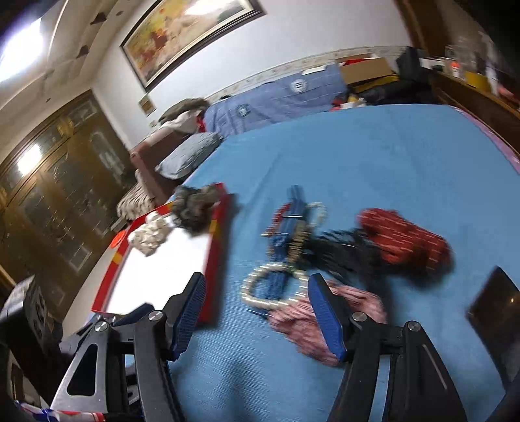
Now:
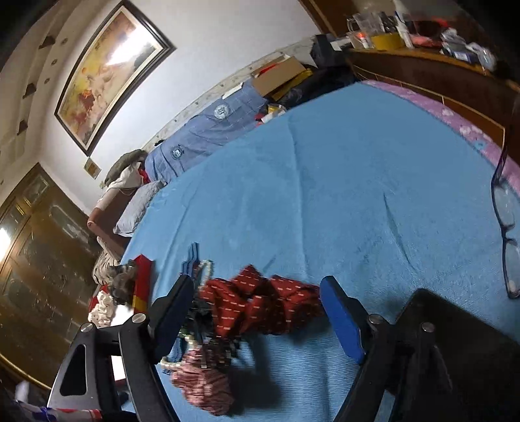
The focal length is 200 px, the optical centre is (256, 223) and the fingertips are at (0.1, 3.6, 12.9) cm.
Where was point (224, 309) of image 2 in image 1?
[384, 237]
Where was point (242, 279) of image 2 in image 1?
[392, 218]
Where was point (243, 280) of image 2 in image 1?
[394, 220]
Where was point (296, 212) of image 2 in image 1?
[414, 187]
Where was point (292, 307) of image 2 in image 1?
[436, 249]
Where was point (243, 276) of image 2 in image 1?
[391, 217]
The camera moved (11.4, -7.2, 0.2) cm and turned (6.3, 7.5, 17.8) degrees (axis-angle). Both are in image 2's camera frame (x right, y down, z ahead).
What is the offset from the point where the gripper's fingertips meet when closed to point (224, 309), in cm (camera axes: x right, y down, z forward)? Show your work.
In image 1: (384, 237)
Lens distortion: too large to triangulate
Depth ≈ 14.1 cm
Right of the camera ≈ -2.5 cm
Down from the camera ≈ 6.6 cm
From the fingertips = (right, down, depth) − fingertips = (-2.5, 6.6, 14.1) − (0.1, 3.6, 12.9) = (-2.6, 3.0, 1.2) cm
Between the fingers? no
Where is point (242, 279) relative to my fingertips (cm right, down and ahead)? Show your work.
In image 1: (392, 218)
Lens distortion: too large to triangulate
Depth ≈ 16.5 cm
Right of the camera = (x − centre x) × depth ÷ focal length = (242 − 256) × 16.5 ÷ 200 = -1.2 cm
Down from the camera = (y − centre y) × depth ÷ focal length = (279 − 223) × 16.5 ÷ 200 = 4.6 cm
From the fingertips = (right, down, depth) − fingertips = (-1.2, 4.6, 16.5) − (0.1, 3.6, 12.9) = (-1.3, 1.0, 3.6) cm
Between the fingers? no
